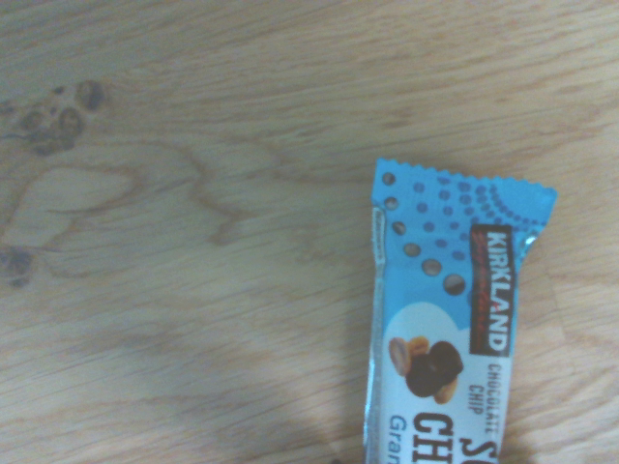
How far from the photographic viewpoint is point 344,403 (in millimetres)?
152

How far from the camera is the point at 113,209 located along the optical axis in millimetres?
157

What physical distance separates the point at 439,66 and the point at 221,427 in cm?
11.1

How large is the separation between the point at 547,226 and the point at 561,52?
4.6cm

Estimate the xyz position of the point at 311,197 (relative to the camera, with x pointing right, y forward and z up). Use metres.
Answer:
(0.000, 0.155, 0.008)

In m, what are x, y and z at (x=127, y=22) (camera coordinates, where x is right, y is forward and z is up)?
(-0.049, 0.160, 0.055)

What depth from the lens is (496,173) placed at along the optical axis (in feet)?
0.502

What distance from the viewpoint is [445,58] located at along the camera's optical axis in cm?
15.5

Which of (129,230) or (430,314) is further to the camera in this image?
(129,230)

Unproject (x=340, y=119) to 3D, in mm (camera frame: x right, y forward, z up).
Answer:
(8, 156, 29)

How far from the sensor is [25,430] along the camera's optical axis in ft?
0.512

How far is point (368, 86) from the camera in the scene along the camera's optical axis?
15.6 cm

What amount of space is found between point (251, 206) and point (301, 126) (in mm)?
25

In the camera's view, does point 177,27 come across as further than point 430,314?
Yes

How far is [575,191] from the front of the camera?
15.2cm

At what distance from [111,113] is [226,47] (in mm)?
36

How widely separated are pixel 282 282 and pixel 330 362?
0.024 metres

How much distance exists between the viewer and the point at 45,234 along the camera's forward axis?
0.518ft

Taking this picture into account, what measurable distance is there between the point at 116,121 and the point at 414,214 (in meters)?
0.083

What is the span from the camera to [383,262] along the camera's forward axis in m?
0.142
